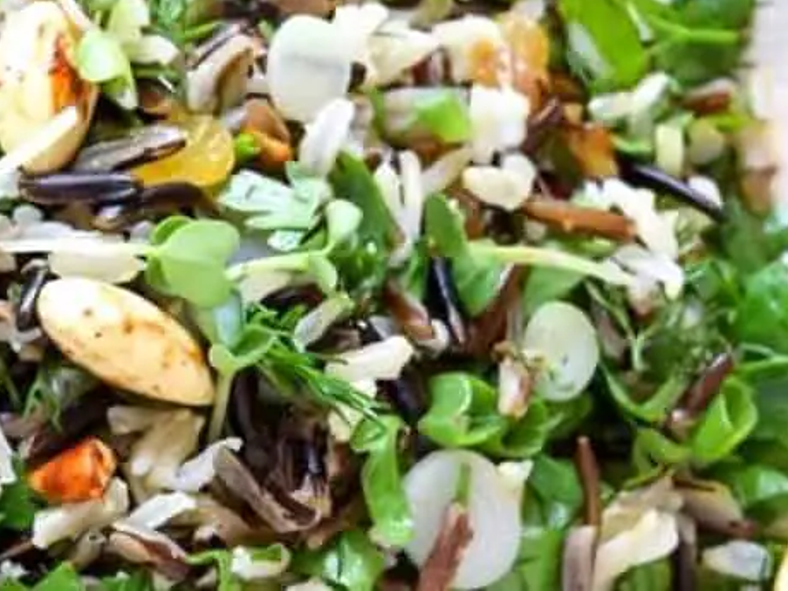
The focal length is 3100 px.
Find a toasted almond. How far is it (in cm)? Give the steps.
Position in the image: (125, 341)
Opposite edges: (40, 292), (214, 391)
Apparent size = √((214 - 40)² + (391 - 292)²) = 200 px
Real size ≈ 2.1 cm
Distance from the camera = focal length × real size / apparent size = 3100 × 2.1 / 200 = 32.5 cm
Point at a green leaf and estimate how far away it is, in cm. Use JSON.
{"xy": [596, 19], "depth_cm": 37.8}
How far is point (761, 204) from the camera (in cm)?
37.5
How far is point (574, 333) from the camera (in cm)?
35.3
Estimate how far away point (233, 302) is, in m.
0.333
